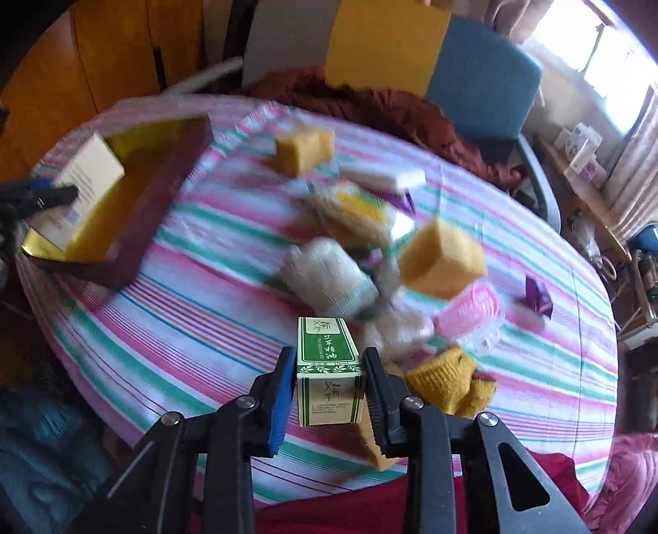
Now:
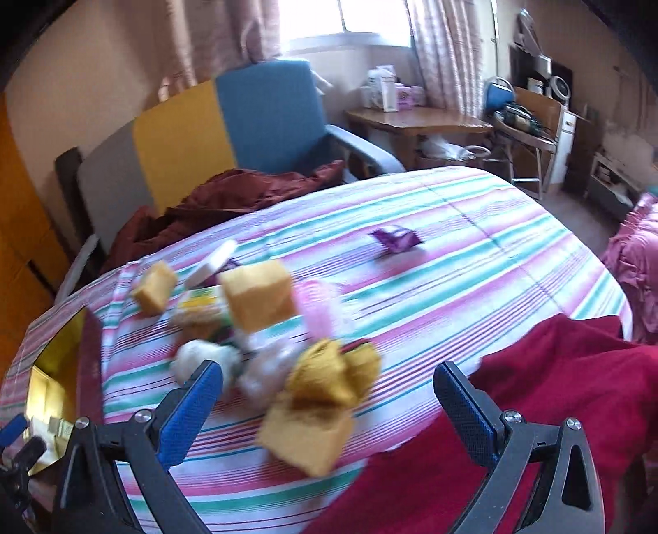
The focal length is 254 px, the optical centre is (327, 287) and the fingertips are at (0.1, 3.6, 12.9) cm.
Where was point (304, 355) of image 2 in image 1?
[446, 355]
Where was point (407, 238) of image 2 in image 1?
[547, 306]
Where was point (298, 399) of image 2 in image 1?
[408, 386]
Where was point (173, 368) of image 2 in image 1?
[292, 256]
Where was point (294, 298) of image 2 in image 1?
[465, 289]
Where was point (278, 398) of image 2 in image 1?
[388, 369]
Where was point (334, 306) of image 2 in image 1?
[489, 325]
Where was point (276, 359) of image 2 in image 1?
[414, 334]
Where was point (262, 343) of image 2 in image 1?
[401, 299]
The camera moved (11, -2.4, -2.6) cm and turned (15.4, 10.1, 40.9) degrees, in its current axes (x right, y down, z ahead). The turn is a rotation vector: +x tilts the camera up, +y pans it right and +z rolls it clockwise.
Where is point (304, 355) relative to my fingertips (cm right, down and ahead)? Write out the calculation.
Same point in image 1: (446, 355)
Lens distortion: too large to triangulate
Estimated depth ≈ 20.3 cm
Right of the camera ≈ -1.9 cm
Down from the camera ≈ 5.7 cm
From the fingertips = (right, down, depth) - fingertips = (-1.9, 5.7, 20.3) - (0.1, 3.6, 12.9) = (-2.0, 2.1, 7.4) cm
Would closing now pinch that exact spot? no
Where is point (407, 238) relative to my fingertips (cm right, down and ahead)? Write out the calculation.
Same point in image 1: (547, 306)
Lens distortion: too large to triangulate
Estimated depth ≈ 32.2 cm
Right of the camera ≈ 10.7 cm
Down from the camera ≈ -6.6 cm
From the fingertips = (right, down, depth) - fingertips = (10.7, -6.6, 32.2) - (0.1, 3.6, 12.9) = (10.6, -10.2, 19.3) cm
Would closing now pinch that exact spot? no
